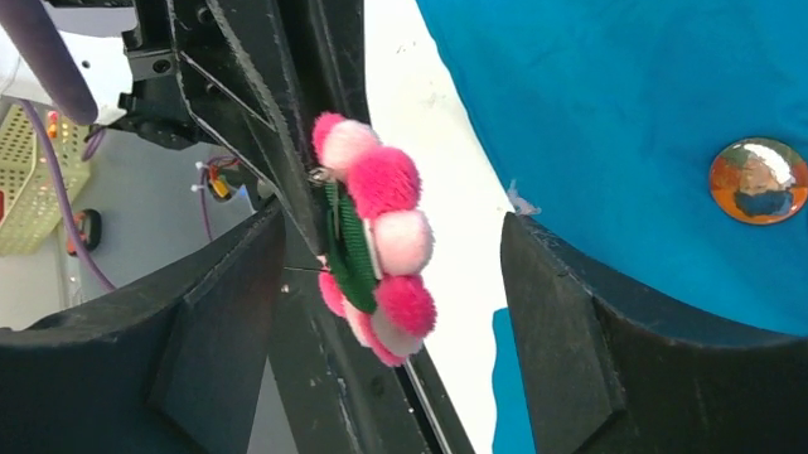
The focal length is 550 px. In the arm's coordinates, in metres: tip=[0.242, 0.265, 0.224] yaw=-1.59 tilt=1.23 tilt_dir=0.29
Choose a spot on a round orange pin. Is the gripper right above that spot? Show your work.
Round orange pin: at (760, 173)
Where the gripper would land: (390, 221)
Gap right in the picture: about 0.062 m
Gap up in the picture: about 0.039 m
Picture right, in the arm's axes = (cos(yaw), sin(yaw)) = (cos(-1.59), sin(-1.59)) = (-0.019, -1.000)
Picture up, in the arm's axes = (-sin(yaw), cos(yaw)) = (1.000, -0.019)
Move = gap right * picture right + gap up * picture up = 0.062 * (-0.019, -1.000) + 0.039 * (1.000, -0.019) = (0.038, -0.063) m
Goal = tip + move = (0.242, 0.265) + (0.038, -0.063) = (0.280, 0.202) m
Distance to move = sqrt(0.038^2 + (-0.063)^2) = 0.074 m
Lined up (within 0.02 m)? 0.074 >= 0.02, so no
